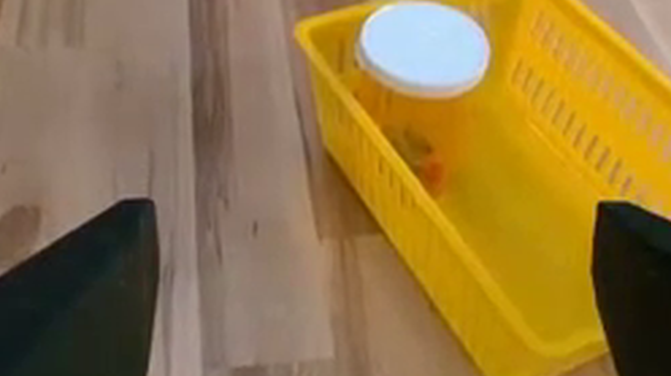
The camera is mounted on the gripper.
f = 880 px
Toward the yellow basket @ <588, 136>, the white cap @ <426, 41> must move in the image in this vertical direction: down.
Taking the white cap @ <426, 41> as reference, the yellow basket @ <588, 136> appears on the right side in the photo.
